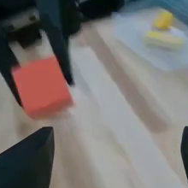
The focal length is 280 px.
| the cube at (43, 85) depth (from camera) | 0.175m |
| camera depth of the point at (94, 8) | 0.247m |
| the cube at (43, 85) to the point at (141, 78) dist | 0.339m |
| the point at (72, 60) range from camera | 0.554m |
| the point at (120, 174) depth | 0.346m |
